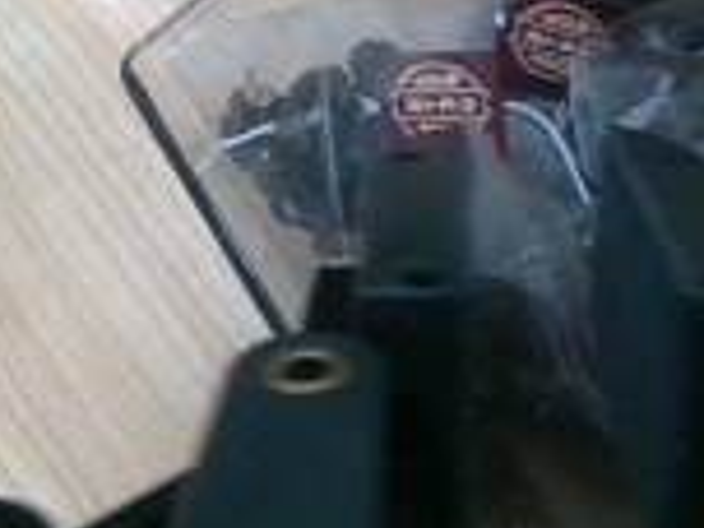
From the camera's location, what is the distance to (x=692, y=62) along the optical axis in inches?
5.50

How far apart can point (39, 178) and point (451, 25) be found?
0.116 meters

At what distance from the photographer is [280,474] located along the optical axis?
0.204ft

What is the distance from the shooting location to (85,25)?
0.262 m

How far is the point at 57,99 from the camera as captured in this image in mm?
248

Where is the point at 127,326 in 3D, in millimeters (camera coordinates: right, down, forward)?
(-46, 13, 216)

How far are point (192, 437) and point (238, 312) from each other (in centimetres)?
2.9

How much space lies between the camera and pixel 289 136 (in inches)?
6.43

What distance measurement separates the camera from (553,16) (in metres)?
0.152

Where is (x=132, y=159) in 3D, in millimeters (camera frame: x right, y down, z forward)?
(-51, -25, 239)

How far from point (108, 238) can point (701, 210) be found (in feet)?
0.537

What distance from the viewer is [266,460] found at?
6.3cm

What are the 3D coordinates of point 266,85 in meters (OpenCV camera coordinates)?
(-0.014, -0.030, 0.166)

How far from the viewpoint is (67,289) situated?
22.0 cm

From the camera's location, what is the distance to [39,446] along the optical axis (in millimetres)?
201
